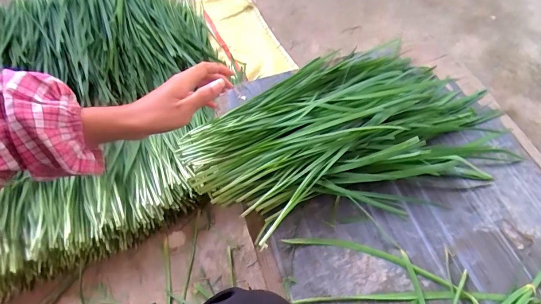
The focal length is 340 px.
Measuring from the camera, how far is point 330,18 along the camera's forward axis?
3.456 ft

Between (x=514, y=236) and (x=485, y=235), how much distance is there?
0.033 meters

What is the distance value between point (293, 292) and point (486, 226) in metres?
0.258

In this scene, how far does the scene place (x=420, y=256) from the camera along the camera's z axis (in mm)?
407

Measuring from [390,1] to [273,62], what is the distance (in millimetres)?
456

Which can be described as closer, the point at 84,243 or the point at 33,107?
the point at 33,107

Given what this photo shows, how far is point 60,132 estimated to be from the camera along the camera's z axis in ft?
0.987

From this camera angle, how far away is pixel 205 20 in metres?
1.136

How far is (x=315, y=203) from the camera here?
44.5 cm

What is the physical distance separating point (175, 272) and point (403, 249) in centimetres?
46.8

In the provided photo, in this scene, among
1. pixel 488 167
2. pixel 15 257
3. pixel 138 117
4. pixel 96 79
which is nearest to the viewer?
pixel 138 117

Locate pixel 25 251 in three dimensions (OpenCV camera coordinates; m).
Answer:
(-0.450, 0.183, 0.639)

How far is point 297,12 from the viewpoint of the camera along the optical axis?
1142 mm

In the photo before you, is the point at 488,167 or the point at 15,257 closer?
the point at 488,167

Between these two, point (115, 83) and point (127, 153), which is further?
point (115, 83)

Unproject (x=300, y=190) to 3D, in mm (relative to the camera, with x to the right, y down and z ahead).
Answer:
(36, 46, 404)

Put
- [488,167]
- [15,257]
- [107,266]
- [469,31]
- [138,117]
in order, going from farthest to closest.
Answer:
[469,31], [107,266], [15,257], [488,167], [138,117]

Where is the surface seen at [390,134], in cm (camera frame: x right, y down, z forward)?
(16.1, -2.3, 45.4)

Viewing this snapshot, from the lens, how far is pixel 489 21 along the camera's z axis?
1024 mm

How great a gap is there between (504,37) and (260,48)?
2.378ft

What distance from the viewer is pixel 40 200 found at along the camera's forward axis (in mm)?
680

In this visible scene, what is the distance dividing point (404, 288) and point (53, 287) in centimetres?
66.9

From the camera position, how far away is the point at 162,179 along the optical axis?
2.262ft
